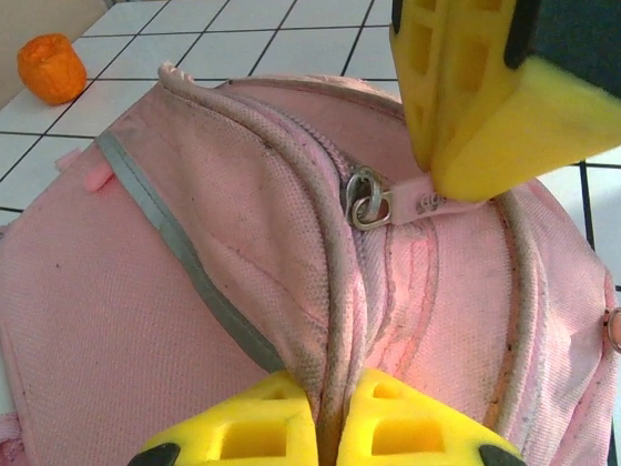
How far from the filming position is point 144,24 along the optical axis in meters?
0.590

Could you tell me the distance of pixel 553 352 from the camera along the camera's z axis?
4.49 inches

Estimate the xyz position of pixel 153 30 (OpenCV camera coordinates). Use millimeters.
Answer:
(-206, -265, 574)

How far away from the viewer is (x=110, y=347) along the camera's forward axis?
147mm

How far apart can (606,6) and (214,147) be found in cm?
8.3

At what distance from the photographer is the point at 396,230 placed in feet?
0.332

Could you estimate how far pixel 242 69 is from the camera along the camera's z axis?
471 millimetres

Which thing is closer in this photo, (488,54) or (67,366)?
(488,54)

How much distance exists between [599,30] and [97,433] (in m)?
0.158

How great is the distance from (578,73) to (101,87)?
53.8cm

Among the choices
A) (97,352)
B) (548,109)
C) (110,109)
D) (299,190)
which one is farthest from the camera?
(110,109)

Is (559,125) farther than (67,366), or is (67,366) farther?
(67,366)

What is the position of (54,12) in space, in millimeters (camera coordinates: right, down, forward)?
(-355, -305, 606)

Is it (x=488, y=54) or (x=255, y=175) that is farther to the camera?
(x=255, y=175)

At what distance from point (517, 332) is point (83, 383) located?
13.4 centimetres

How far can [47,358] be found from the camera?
0.155m

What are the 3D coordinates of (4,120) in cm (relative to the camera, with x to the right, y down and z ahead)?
(-34.7, -12.8, 49.4)

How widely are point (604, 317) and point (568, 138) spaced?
7.9 cm

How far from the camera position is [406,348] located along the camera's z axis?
0.333 ft

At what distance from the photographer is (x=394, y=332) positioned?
100 millimetres

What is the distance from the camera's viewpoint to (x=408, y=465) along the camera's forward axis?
0.194 feet

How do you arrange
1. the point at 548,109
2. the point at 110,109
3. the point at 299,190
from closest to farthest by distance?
the point at 548,109
the point at 299,190
the point at 110,109

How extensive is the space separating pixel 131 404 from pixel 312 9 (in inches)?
20.18
